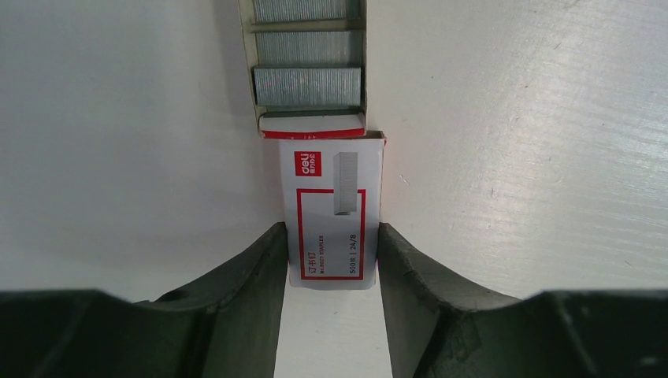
| object width the box near x=330, y=167 | 3.7 centimetres |
